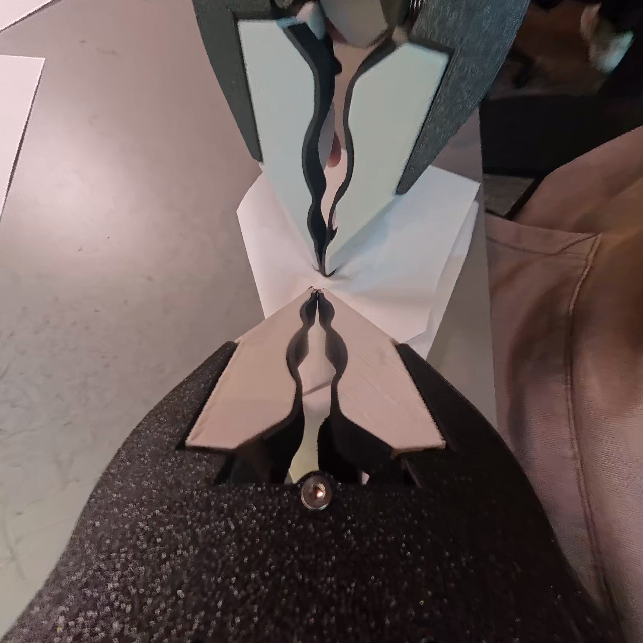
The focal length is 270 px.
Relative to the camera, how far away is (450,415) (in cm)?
7.2

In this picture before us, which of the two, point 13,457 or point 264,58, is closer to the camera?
point 264,58

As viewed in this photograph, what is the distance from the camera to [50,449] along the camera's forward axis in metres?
0.14

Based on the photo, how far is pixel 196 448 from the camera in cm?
6.4

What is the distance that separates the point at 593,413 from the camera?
14.4 cm

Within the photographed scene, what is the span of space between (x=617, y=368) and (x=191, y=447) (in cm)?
20.1

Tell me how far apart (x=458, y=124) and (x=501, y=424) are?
7.02 inches

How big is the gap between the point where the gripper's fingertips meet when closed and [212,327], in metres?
0.06

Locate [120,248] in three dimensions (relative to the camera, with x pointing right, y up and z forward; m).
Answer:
(-0.119, 0.043, 0.159)

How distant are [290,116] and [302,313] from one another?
72 millimetres

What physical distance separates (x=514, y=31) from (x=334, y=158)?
0.331 feet

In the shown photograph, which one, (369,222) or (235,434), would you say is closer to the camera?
(235,434)

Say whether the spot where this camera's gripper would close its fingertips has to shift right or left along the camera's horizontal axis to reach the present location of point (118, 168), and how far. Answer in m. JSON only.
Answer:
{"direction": "left", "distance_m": 0.128}

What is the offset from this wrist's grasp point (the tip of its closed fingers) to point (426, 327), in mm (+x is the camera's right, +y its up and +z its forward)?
(62, -18, 7)

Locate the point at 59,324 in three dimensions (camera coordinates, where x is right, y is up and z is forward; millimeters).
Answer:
(-144, -1, 148)

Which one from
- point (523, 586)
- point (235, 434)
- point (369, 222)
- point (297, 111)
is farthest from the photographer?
point (369, 222)

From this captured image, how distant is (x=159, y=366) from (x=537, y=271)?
0.25m

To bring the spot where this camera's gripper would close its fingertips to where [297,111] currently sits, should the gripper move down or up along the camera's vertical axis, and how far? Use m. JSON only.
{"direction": "up", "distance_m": 0.058}

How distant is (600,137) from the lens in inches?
10.53

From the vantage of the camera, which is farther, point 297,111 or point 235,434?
point 297,111

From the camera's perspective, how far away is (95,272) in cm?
15.5

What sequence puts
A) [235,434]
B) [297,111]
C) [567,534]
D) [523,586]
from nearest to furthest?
[523,586], [235,434], [297,111], [567,534]

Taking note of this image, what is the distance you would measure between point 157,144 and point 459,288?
21.4cm

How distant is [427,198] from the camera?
178mm

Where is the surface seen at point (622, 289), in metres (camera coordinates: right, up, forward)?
(0.172, 0.018, 0.154)

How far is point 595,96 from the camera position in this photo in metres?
0.28

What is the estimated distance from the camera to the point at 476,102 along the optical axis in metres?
0.08
